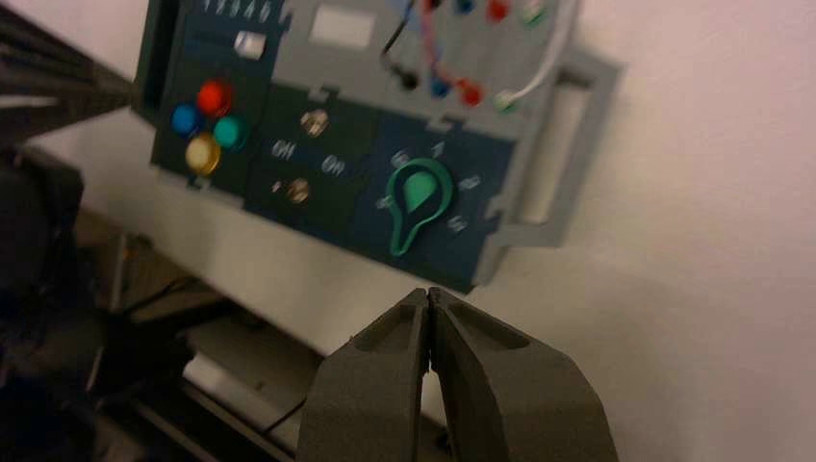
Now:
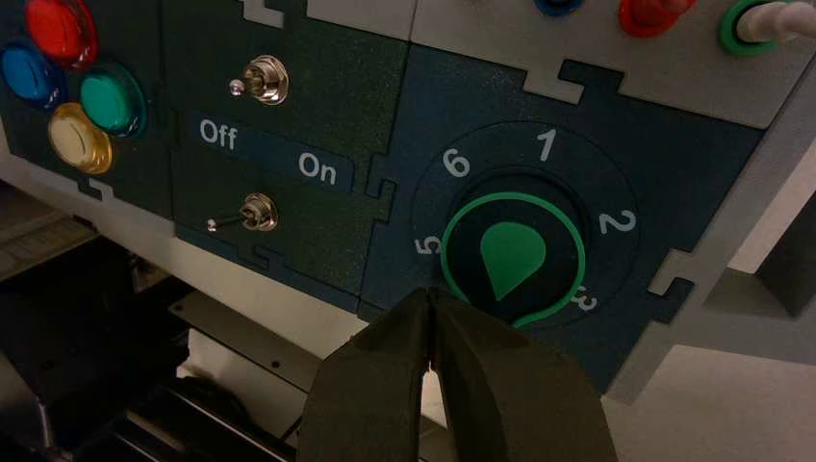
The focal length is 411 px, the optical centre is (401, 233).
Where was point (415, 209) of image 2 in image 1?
[379, 183]
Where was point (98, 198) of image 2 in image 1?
[199, 189]
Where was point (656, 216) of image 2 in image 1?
[483, 180]
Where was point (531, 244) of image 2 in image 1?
[427, 183]
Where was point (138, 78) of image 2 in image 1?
[246, 122]
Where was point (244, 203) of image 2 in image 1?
[291, 183]
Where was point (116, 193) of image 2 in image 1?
[213, 184]
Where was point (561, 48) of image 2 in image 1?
[441, 111]
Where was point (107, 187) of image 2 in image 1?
[207, 181]
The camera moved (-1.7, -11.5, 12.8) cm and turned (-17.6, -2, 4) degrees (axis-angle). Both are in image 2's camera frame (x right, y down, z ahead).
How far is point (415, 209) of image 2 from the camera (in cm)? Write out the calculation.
In image 1: (379, 183)
Lens distortion: small
With the camera's turn undone = (379, 183) rotated by (17.6, 2, -4) degrees = (384, 47)
Parallax in y = 47 - 209 = -162 px
Pixels from centre = 47 - 233 = -186 px
Depth = (focal length × move down - pixels from centre × move ahead) / parallax = (411 × (-11.5) - (-186) × 12.8) / (-162) = (-4726.5 - (-2380.8)) / (-162) = -2345.7 / (-162) = 14.5 cm
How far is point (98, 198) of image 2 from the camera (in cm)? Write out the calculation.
In image 1: (199, 189)
Lens distortion: small
With the camera's turn undone = (199, 189) rotated by (17.6, 2, -4) degrees = (194, 70)
Parallax in y = 70 - 198 = -128 px
Pixels from centre = 70 - 233 = -163 px
Depth = (focal length × move down - pixels from centre × move ahead) / parallax = (411 × (-11.5) - (-163) × 12.8) / (-128) = (-4726.5 - (-2086.4)) / (-128) = -2640.1 / (-128) = 20.6 cm
